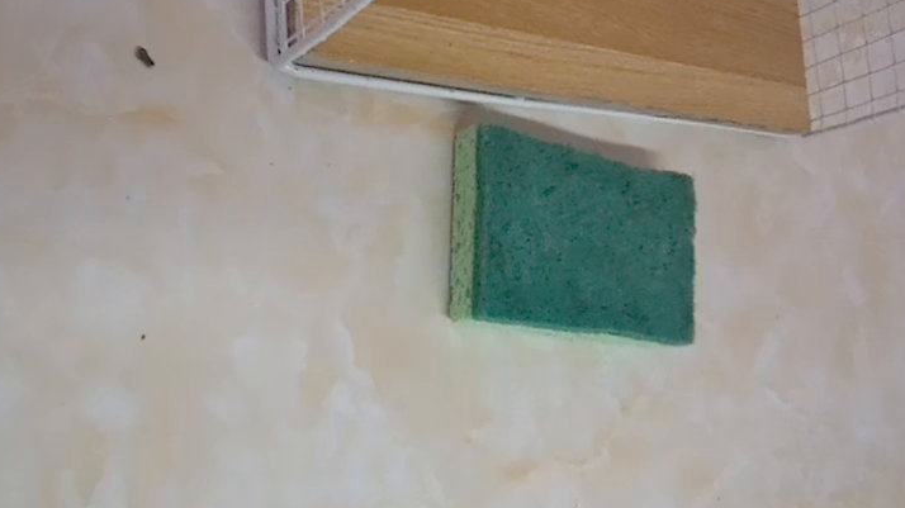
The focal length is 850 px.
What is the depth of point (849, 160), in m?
0.476
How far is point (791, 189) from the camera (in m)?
0.444
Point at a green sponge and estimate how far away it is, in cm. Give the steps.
Position in the image: (569, 242)
Edge pixels: (564, 331), (584, 152)
Size in pixels = sqrt((584 - 564)^2 + (331 - 152)^2) = 180 px
Real size: about 6.8 cm
Distance from the camera = focal length * real size / size in pixels = 850 * 6.8 / 180 = 32.1 cm
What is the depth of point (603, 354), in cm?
35.9
